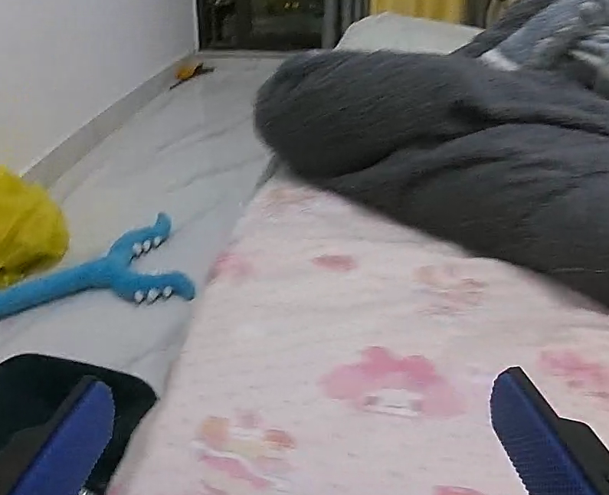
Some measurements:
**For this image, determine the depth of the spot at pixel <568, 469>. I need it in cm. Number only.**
7.1

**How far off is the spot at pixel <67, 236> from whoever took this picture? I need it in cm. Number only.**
102.9

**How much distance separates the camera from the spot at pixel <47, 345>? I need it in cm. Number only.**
81.8

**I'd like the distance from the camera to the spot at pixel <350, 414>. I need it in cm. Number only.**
22.5

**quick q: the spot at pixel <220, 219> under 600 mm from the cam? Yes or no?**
No.

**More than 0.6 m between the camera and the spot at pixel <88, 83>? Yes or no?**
Yes.

